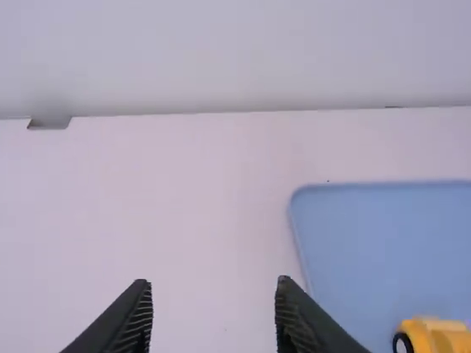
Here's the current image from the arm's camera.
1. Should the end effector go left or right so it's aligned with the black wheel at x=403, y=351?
right
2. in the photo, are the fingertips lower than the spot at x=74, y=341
no
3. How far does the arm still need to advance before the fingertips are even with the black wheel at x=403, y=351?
11.2 centimetres
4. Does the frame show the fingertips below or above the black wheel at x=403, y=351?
above
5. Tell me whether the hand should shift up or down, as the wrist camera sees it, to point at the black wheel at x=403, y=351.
down
